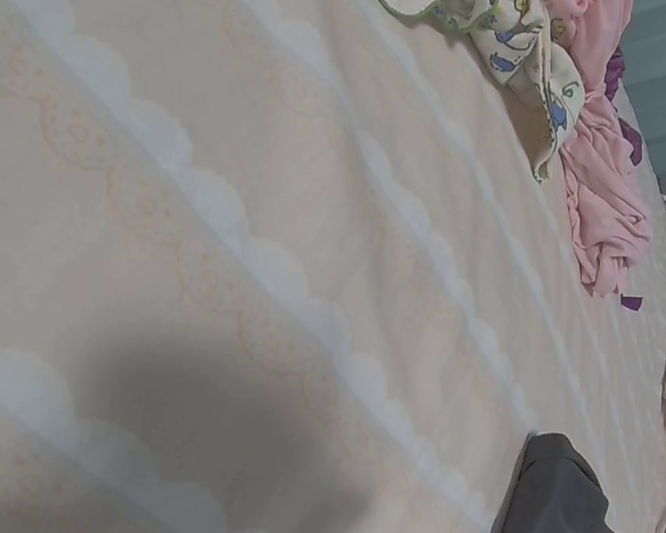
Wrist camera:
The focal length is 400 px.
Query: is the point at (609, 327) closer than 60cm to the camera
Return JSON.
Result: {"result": true}
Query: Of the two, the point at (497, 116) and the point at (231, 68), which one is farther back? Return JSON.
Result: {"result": "point at (497, 116)"}
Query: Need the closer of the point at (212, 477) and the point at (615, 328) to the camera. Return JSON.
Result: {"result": "point at (212, 477)"}
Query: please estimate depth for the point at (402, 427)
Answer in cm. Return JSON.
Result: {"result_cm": 16.4}
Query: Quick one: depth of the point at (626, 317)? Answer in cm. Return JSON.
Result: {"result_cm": 47.2}
